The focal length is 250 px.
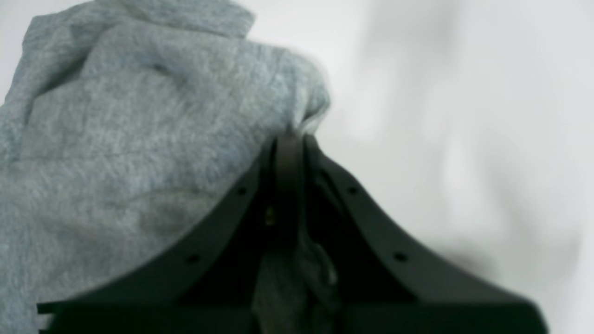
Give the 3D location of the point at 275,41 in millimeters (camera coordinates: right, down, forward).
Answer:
(-11, -61, 123)

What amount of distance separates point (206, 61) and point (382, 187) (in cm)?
9.5

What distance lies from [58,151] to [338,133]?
0.131 m

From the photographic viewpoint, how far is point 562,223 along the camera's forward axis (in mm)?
88

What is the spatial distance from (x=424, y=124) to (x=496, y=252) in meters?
0.053

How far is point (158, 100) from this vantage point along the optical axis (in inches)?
4.69

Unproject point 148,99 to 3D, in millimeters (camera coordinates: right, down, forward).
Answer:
(-71, -32, 120)

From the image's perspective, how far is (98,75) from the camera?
124 mm

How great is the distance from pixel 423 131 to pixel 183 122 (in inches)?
4.09

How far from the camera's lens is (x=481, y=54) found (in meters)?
0.105

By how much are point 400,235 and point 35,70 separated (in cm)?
18.2

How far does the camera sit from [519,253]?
8.9 cm

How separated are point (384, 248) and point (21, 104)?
180mm

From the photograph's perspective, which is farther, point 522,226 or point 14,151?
point 14,151

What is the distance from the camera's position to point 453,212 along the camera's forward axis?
0.311 feet

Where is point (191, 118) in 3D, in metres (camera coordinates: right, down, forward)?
(-0.048, -0.022, 0.115)

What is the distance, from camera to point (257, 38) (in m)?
0.124

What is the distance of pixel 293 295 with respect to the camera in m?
0.097

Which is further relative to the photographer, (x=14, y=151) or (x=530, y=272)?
(x=14, y=151)

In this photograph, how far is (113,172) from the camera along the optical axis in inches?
4.46
